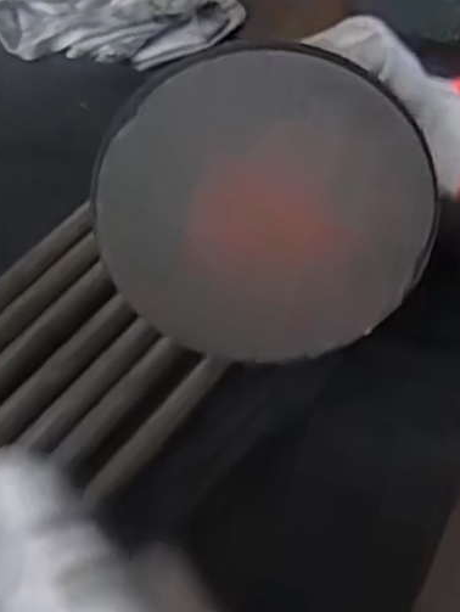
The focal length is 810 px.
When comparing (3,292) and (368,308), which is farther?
(3,292)

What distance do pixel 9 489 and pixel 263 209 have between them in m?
0.129

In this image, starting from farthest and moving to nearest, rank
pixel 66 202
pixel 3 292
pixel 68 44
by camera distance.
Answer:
pixel 68 44
pixel 66 202
pixel 3 292

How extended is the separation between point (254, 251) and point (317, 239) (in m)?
0.023

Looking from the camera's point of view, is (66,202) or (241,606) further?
(66,202)

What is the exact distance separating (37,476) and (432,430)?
18.2 centimetres

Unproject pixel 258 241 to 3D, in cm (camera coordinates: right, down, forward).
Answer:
(1.0, -2.4, 29.7)

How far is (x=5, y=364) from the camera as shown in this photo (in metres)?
0.338

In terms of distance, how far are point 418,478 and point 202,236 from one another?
0.134m

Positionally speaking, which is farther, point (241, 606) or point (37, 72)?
point (37, 72)

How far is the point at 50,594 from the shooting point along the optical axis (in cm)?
20.6

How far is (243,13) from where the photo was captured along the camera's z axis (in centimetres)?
50.1

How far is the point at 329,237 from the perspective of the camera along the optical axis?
295 mm

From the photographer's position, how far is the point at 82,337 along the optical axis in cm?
34.5

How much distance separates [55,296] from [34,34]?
0.589 ft

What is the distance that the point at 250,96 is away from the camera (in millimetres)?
270

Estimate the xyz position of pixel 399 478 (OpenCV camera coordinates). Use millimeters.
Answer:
(67, 69, 337)

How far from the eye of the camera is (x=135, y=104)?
0.277 meters

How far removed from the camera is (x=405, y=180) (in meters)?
0.281

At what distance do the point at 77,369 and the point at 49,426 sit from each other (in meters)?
0.027

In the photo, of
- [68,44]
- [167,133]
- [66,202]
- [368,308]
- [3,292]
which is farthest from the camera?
[68,44]

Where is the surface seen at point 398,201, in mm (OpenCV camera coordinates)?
(58, -36, 285)

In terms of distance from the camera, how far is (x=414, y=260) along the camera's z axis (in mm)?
297
